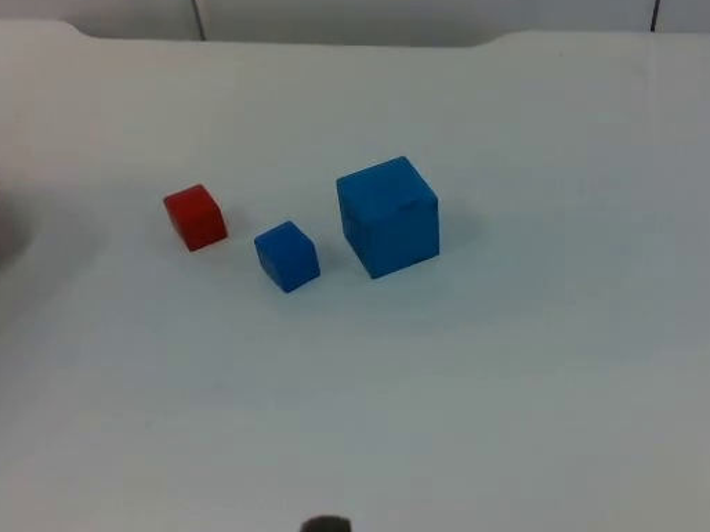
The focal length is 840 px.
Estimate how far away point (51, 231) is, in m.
0.598
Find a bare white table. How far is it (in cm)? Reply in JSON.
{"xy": [567, 434], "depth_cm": 45.9}
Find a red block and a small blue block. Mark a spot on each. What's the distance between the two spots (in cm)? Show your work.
Red block: at (194, 219), depth: about 55.8 cm
Small blue block: at (286, 256), depth: about 52.7 cm
Difference in the image plane: about 7.0 cm
Depth difference = 55.8 - 52.7 = 3.1 cm
Distance = sqrt(difference in the image plane^2 + depth difference^2) = sqrt(7.0^2 + 3.1^2) = 7.7 cm
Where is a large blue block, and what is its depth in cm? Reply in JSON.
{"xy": [390, 216], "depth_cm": 51.3}
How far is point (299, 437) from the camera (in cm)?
47.0
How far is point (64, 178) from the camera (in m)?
0.636
